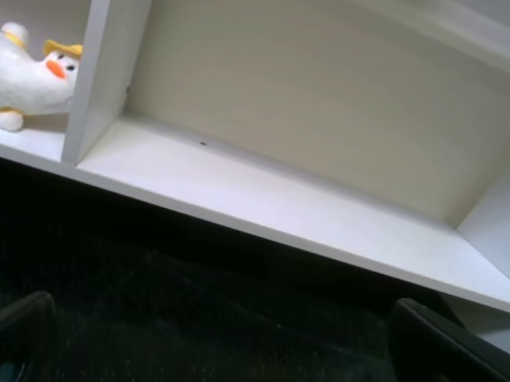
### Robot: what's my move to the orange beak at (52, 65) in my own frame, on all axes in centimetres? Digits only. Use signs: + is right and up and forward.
[-15.6, +2.9, +25.0]

